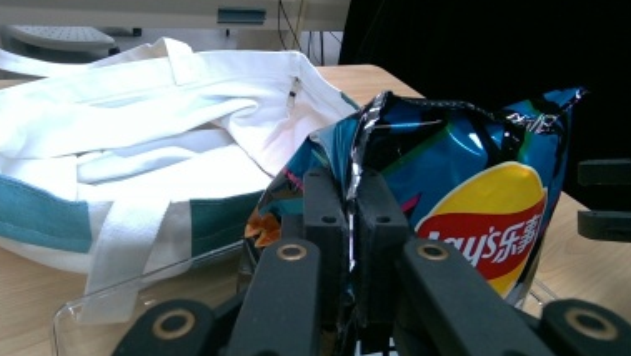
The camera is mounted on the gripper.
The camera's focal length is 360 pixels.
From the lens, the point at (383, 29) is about 145.8 cm away.
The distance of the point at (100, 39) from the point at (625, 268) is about 200.6 cm.
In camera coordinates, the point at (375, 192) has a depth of 9.4 cm.
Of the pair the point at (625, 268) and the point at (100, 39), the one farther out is the point at (100, 39).
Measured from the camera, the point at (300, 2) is 160.0 cm away.
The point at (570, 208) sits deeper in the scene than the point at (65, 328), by 24.2 cm.
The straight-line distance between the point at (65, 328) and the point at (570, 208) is 53.7 cm.
